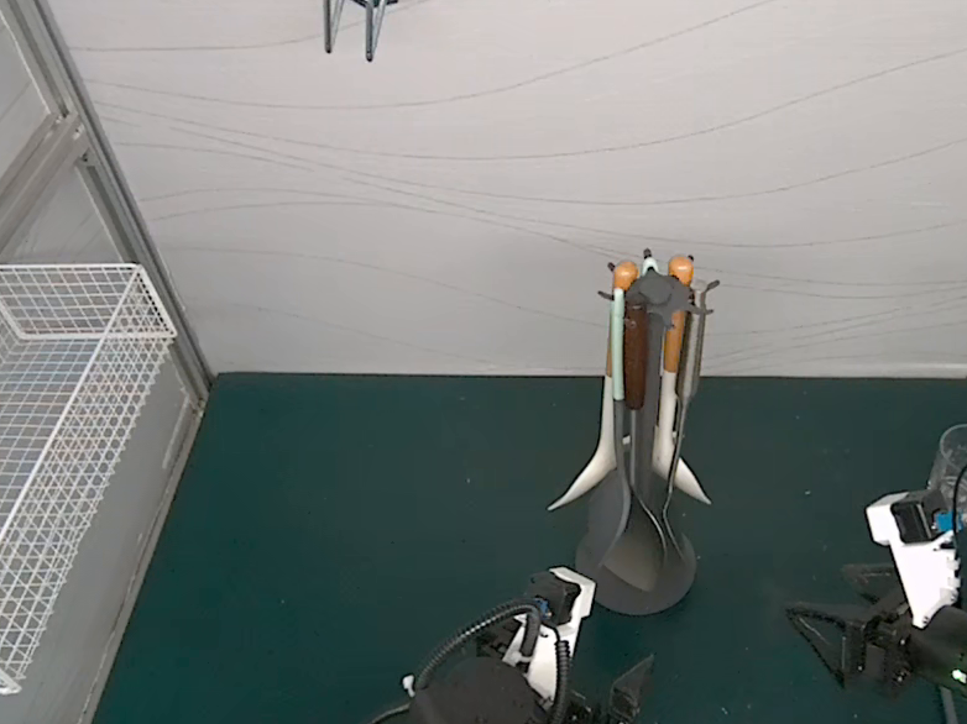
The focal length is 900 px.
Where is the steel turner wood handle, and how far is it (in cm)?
(646, 297), 73.7 cm
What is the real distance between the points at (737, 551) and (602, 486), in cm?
20.7
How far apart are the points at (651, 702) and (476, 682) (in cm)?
19.9
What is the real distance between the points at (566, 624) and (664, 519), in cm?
34.6
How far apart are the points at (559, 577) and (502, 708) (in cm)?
11.8
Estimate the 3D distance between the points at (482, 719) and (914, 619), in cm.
31.3
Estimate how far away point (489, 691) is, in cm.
54.8
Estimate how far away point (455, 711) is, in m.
0.539
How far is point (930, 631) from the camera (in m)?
0.643
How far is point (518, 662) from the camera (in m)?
0.619
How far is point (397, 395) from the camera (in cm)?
123.4
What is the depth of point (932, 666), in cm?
64.1
